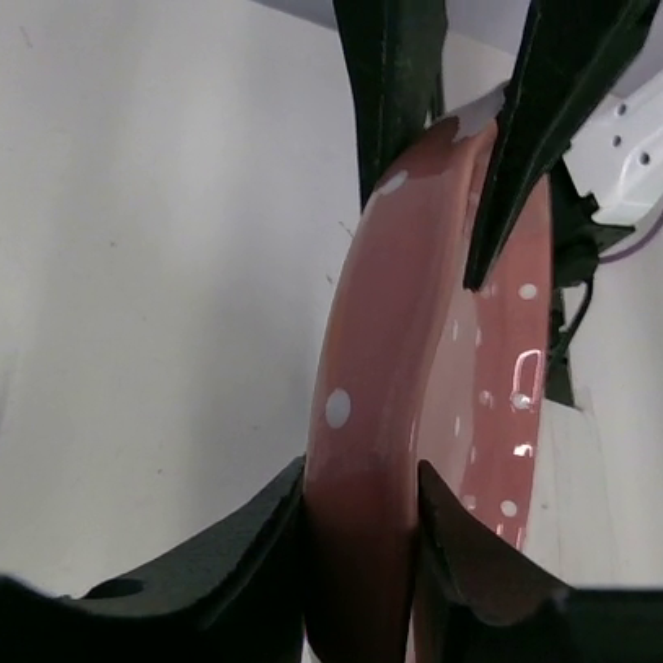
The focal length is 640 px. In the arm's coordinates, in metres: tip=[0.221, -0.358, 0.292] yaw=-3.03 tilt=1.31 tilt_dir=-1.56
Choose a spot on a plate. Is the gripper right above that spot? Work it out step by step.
Plate: pixel (404, 326)
Where the gripper would land: (361, 470)
Gap right in the image ≈ -0.007 m (as if seen from straight overhead; perspective puts the point's pixel right of the landing spot)
Gap up in the image ≈ 0.013 m
Image right, in the arm's axes = (cos(yaw), sin(yaw)) = (cos(-3.03), sin(-3.03)) = (-0.994, -0.111)
Image up, in the arm's axes = (-sin(yaw), cos(yaw)) = (0.111, -0.994)
Move = gap right × image right + gap up × image up = -0.007 × (-0.994, -0.111) + 0.013 × (0.111, -0.994) = (0.008, -0.012) m
New position = tip + move = (0.221, -0.358) + (0.008, -0.012) = (0.229, -0.370) m
Length of the move = √(0.008² + (-0.012)²) = 0.014 m
Lined up (within 0.02 m)? 0.014 < 0.02, so yes
